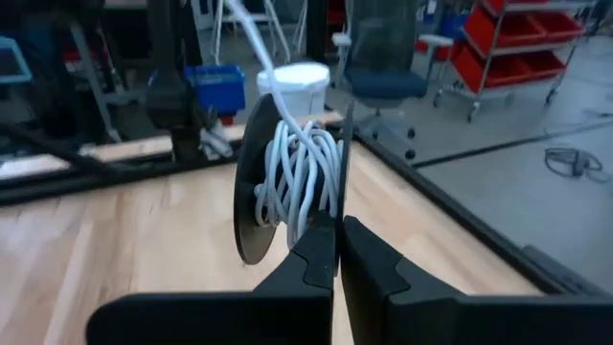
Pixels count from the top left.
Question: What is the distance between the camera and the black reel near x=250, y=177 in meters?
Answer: 0.13

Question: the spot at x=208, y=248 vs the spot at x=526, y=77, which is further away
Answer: spot at x=526, y=77

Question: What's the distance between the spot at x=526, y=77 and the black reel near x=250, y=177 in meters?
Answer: 3.46

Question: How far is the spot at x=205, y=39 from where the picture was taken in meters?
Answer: 4.77

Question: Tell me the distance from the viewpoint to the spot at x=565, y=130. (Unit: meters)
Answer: 2.61

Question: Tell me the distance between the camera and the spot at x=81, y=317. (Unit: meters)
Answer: 0.34

